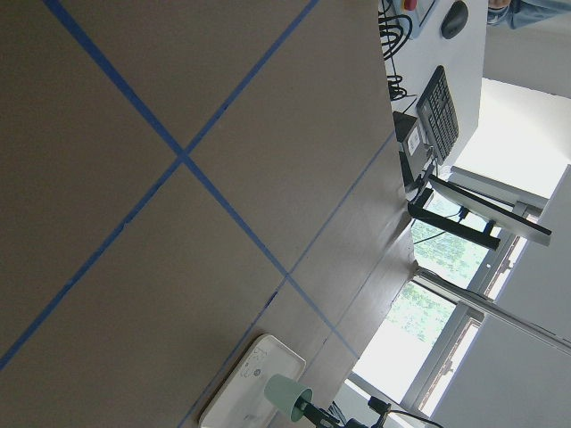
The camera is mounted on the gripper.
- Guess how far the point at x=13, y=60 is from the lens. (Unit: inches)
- 12.7 inches
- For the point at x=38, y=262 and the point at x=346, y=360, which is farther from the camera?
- The point at x=346, y=360
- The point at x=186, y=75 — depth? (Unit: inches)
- 17.6 inches
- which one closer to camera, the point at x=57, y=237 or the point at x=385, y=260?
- The point at x=57, y=237
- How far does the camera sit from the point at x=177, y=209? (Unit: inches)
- 20.4 inches
